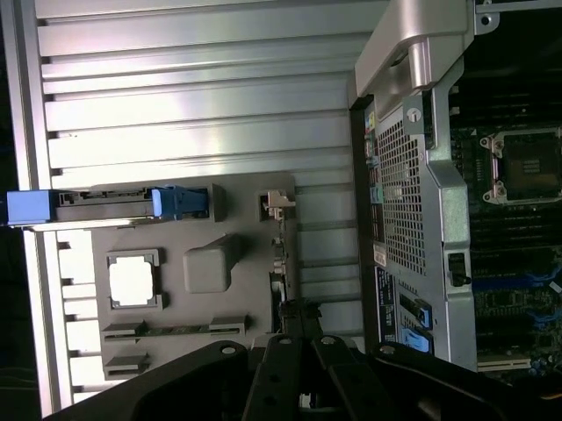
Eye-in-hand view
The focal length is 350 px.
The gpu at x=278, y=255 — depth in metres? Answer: 0.297 m.
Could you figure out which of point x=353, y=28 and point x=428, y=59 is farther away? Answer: Point x=353, y=28.
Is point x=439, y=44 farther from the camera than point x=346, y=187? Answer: Nope.
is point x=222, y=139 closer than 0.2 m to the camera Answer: Nope.
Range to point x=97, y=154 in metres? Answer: 0.371 m.
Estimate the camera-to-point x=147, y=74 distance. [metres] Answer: 0.366 m.
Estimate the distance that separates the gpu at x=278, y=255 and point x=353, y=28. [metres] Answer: 0.251 m.
